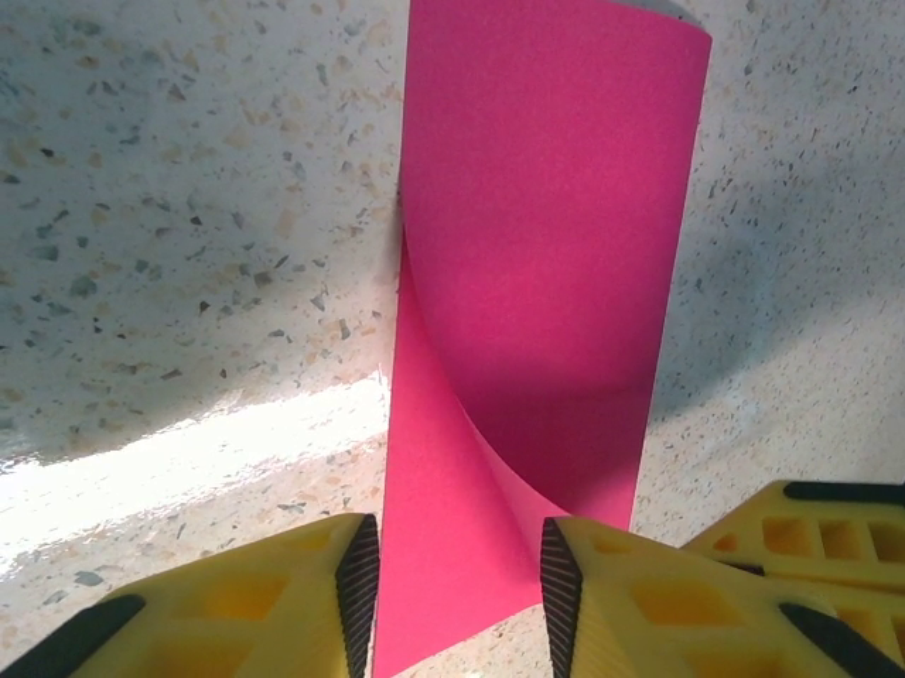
* **fingertips to the pink sheet at <552, 112> along approach axis:** 7.4cm
* **wrist-cam end effector alignment to the pink sheet at <552, 112>:** 2.1cm right, 6.1cm up
